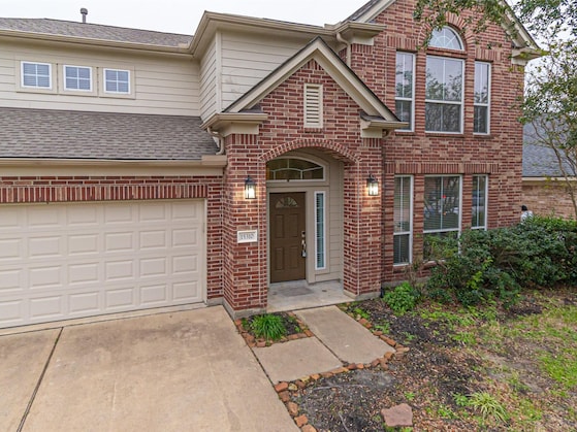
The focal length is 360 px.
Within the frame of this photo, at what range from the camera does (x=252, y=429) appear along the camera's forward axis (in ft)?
11.9

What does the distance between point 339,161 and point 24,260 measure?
626 cm

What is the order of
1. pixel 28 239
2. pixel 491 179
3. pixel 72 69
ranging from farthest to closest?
pixel 491 179 → pixel 72 69 → pixel 28 239

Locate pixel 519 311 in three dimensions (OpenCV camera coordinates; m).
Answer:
(4.34, 1.80, 6.82)

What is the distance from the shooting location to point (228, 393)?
13.8ft

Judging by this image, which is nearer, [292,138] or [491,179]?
[292,138]

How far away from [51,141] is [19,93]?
1.94 m

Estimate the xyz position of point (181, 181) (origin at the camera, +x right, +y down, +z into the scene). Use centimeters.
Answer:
(-201, -64, 665)

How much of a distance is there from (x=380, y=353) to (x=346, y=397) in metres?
1.22

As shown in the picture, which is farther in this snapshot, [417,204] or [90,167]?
[417,204]

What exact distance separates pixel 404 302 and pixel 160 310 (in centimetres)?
460

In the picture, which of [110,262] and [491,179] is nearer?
[110,262]

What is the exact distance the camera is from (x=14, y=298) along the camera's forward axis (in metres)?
5.96

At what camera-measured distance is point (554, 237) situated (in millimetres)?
8381

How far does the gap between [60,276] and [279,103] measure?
194 inches

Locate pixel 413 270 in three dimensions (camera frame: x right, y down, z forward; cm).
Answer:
(265, 116, 767)

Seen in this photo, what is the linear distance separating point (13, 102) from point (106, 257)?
375 centimetres

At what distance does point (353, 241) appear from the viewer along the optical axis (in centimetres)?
730

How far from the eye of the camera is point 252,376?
454 cm

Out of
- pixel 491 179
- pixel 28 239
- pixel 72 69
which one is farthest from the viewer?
pixel 491 179

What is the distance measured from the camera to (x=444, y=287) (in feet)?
24.4

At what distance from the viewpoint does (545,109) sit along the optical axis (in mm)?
7693

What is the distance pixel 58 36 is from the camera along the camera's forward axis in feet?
22.7
